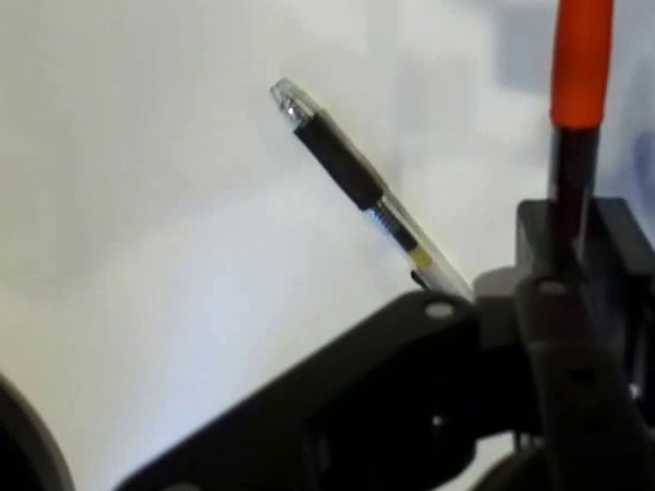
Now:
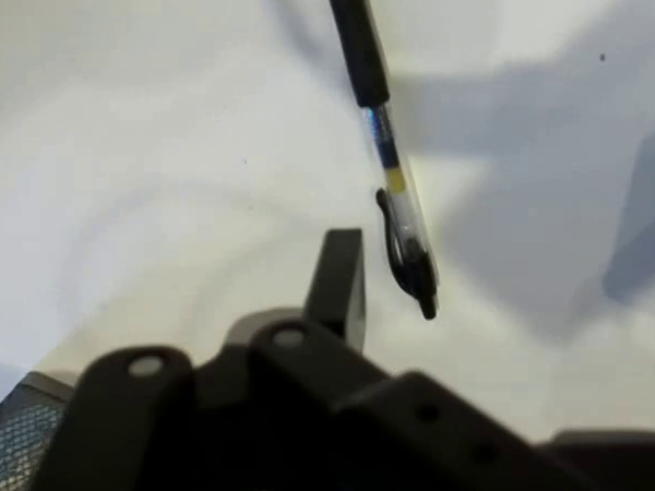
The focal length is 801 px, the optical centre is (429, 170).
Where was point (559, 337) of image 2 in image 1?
hidden
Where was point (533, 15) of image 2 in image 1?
[479, 76]
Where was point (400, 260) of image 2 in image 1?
hidden
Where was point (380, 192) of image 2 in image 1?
[412, 272]
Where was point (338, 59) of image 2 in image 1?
[331, 175]
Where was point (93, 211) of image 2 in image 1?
[198, 360]
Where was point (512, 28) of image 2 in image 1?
[466, 94]
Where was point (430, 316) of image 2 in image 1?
hidden
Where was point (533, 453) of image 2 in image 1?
on the gripper
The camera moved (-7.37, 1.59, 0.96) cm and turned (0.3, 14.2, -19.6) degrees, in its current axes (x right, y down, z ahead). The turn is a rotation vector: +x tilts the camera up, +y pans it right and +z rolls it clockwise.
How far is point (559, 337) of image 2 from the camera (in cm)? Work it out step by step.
Same point in image 1: hidden, so can't triangulate
Estimated depth ≈ 31.6 cm
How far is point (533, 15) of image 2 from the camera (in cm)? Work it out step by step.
Same point in image 1: (479, 76)
Lens distortion: small
Corrected for the turn = (479, 76) rotated by (-0.3, -14.2, 19.6) degrees = (311, 68)
Disparity in x = 311 - 533 = -222 px
Pixels from centre = 311 - 429 = -118 px
Depth = (focal length * move right - pixels from centre * move ahead) / disparity = (801 * (-7.37) - (-118) * 0.96) / (-222) = (-5903.37 - (-113.28)) / (-222) = -5790.09 / (-222) = 26.1 cm
